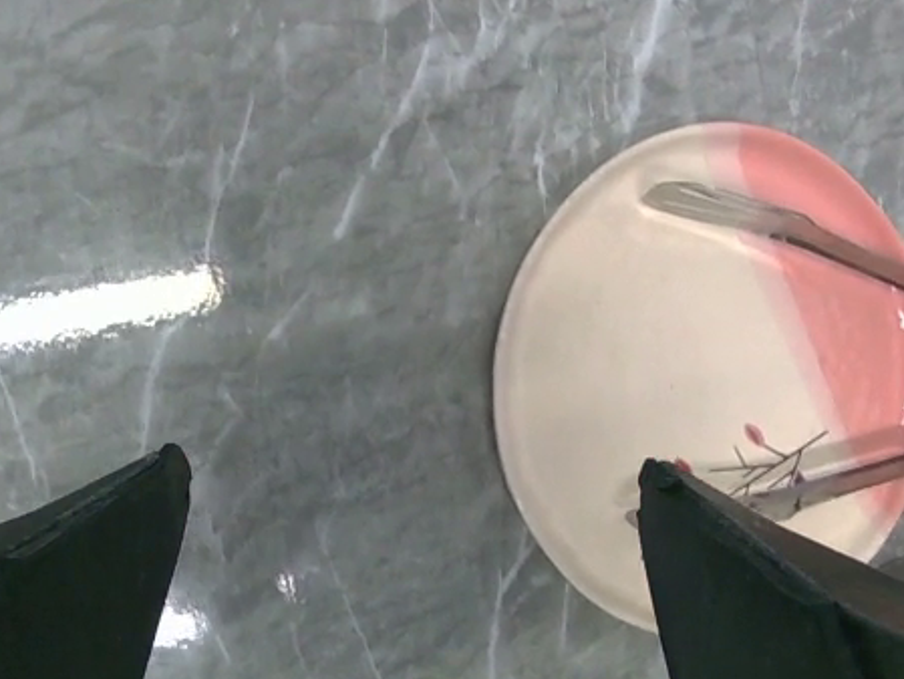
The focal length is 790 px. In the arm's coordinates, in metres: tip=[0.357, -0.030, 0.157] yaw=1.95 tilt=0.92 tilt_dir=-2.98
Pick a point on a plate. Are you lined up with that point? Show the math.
Plate: pixel (661, 335)
Where the gripper would land if lowered vertically: (317, 431)
Offset right in the image: about 0.136 m
Offset up in the image: about 0.038 m
Image right, in the arm's axes = (cos(yaw), sin(yaw)) = (cos(1.95), sin(1.95)) = (-0.370, 0.929)
Image up, in the arm's axes = (-sin(yaw), cos(yaw)) = (-0.929, -0.370)
Move = offset right * image right + offset up * image up = 0.136 * (-0.370, 0.929) + 0.038 * (-0.929, -0.370) = (-0.086, 0.112) m
New position = tip + move = (0.357, -0.030) + (-0.086, 0.112) = (0.271, 0.082) m
Length of the move = sqrt((-0.086)^2 + 0.112^2) = 0.141 m
Lined up (within 0.02 m)? 0.141 >= 0.02, so no
